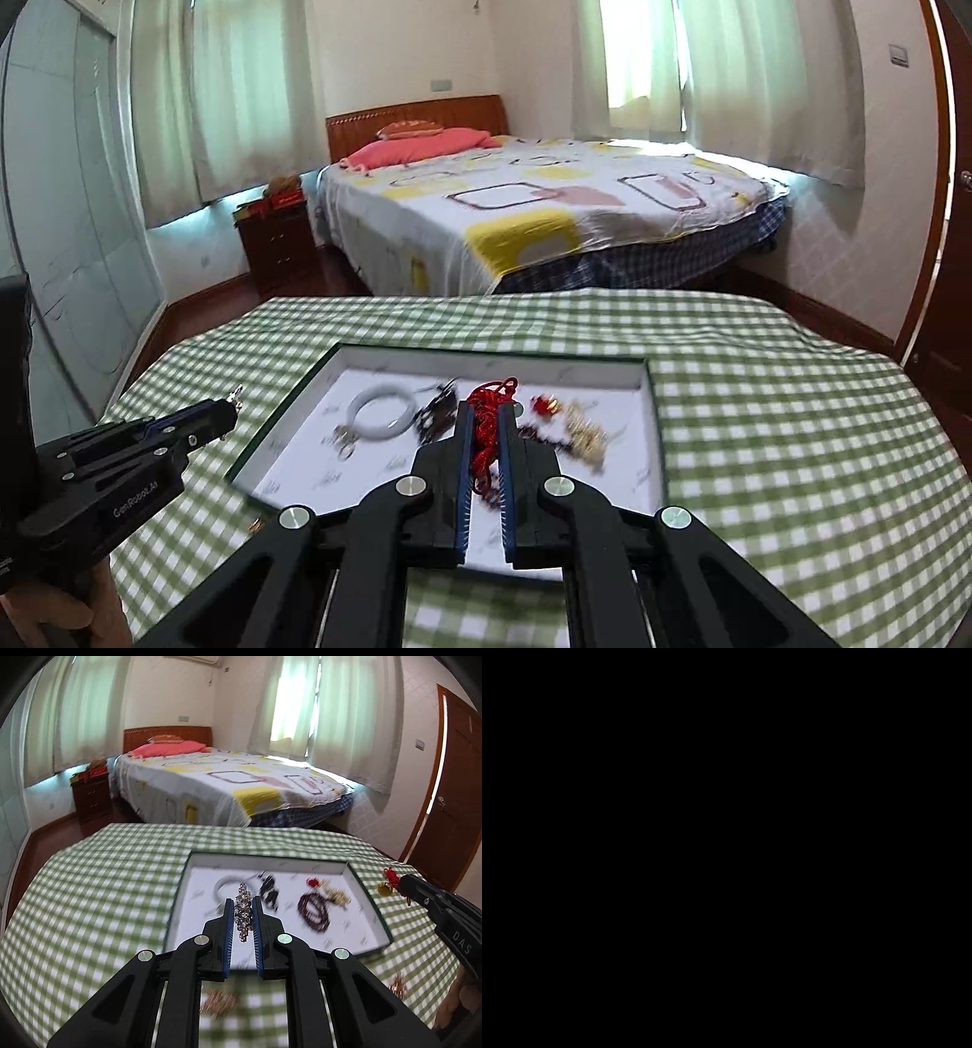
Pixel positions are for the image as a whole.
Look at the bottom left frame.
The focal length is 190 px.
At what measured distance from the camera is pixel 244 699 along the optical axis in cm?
175.2

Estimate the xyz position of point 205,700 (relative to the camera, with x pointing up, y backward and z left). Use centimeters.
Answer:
(237.0, -200.2, 57.3)

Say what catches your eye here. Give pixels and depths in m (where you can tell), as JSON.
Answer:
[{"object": "checked cloth", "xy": [99, 897], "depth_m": 0.246}, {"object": "sparkly bracelet", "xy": [243, 913]}, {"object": "green tray", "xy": [374, 915], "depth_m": 0.257}]

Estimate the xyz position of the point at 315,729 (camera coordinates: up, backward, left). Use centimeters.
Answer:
(123.0, -135.7, -69.6)

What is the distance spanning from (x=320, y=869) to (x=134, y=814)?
1.866 metres

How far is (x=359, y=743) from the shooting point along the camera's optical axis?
3.742ft

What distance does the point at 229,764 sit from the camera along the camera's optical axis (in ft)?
3.532

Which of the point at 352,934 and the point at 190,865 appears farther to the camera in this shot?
the point at 190,865

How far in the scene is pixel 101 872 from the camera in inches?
11.57

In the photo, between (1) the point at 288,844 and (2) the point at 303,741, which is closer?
(1) the point at 288,844

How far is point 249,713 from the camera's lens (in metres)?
1.821

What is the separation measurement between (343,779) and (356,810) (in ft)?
1.050

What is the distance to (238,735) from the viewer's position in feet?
6.806

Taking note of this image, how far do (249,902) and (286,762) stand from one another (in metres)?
1.890

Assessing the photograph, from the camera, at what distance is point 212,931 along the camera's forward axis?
83 mm

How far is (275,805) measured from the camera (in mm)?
671

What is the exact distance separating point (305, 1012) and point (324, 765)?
186.4 centimetres
